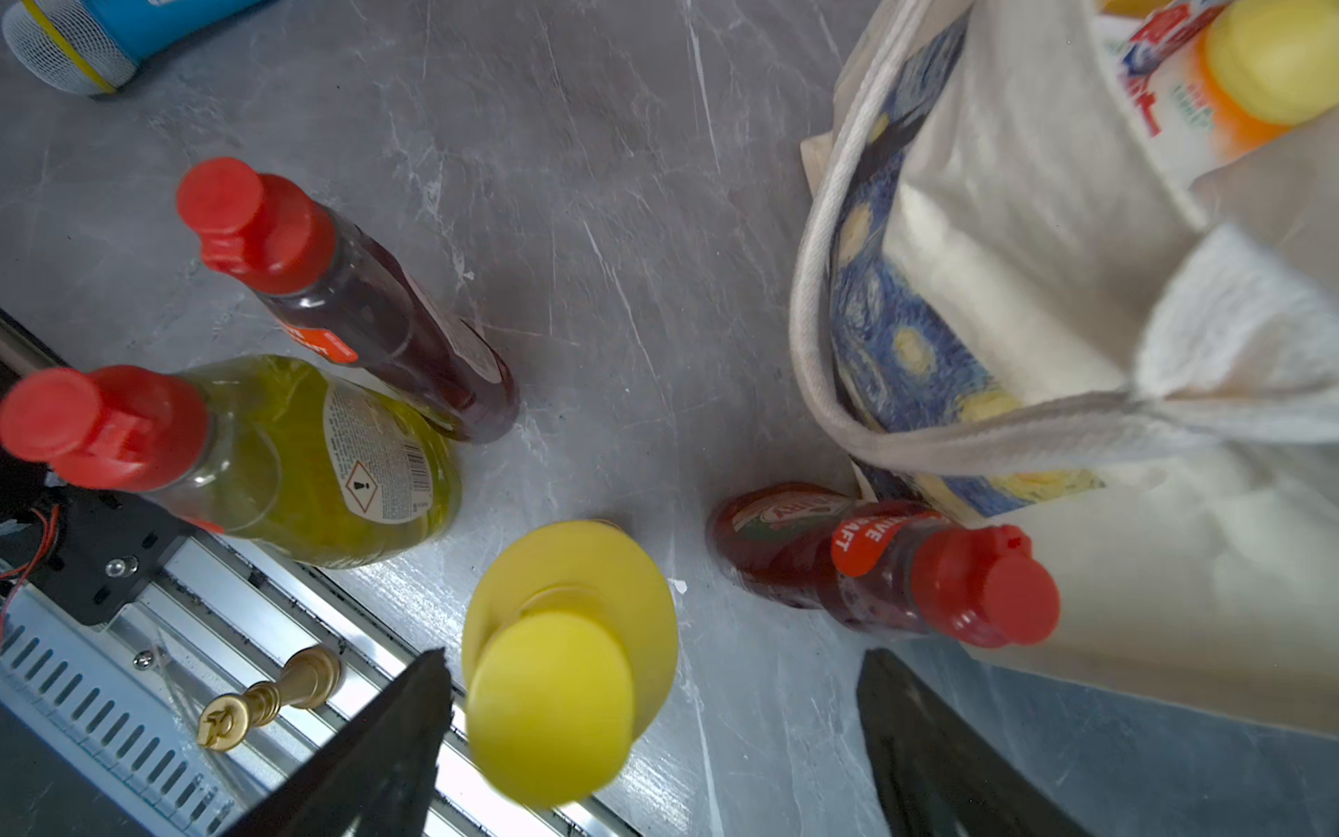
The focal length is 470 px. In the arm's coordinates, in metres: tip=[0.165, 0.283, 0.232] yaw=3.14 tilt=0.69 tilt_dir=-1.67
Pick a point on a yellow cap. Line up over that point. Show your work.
Yellow cap: at (558, 710)
Spot straight below the gripper: (653, 659)
Error right in the image ~ -0.018 m
Error up in the image ~ 0.001 m
Image right, in the arm's axes = (cos(yaw), sin(yaw)) = (cos(3.14), sin(3.14)) = (-1.000, 0.002)
Image up, in the arm's axes = (-sin(yaw), cos(yaw)) = (-0.002, -1.000)
Move = error right * image right + error up * image up = -0.018 * (-1.000, 0.002) + 0.001 * (-0.002, -1.000) = (0.018, -0.001) m
Target = tip + move = (0.165, 0.283) + (0.018, -0.001) = (0.183, 0.282) m
Distance to move = sqrt(0.018**2 + (-0.001)**2) = 0.018 m
Lined up already (within 0.02 m)? 0.018 < 0.02, so yes
